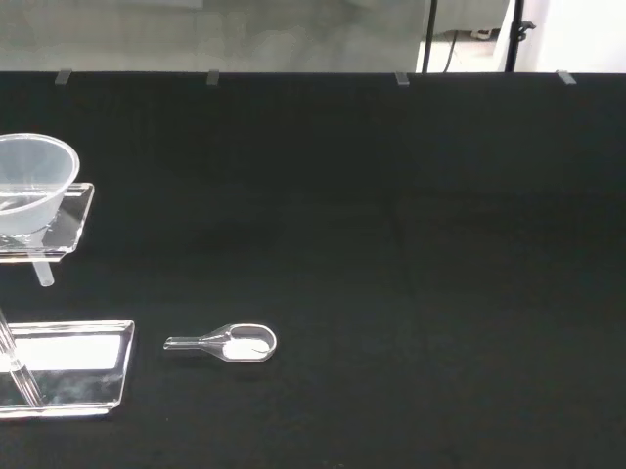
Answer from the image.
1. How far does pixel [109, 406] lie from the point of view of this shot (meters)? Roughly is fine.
I'd say 0.53 metres.
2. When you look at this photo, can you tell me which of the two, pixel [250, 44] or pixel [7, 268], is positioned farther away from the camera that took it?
Pixel [250, 44] lies farther out.
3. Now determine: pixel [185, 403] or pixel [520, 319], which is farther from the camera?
Probably pixel [520, 319].
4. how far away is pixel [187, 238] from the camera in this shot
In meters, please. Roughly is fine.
About 0.69 metres.
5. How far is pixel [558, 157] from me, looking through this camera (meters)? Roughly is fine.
About 0.86 metres.
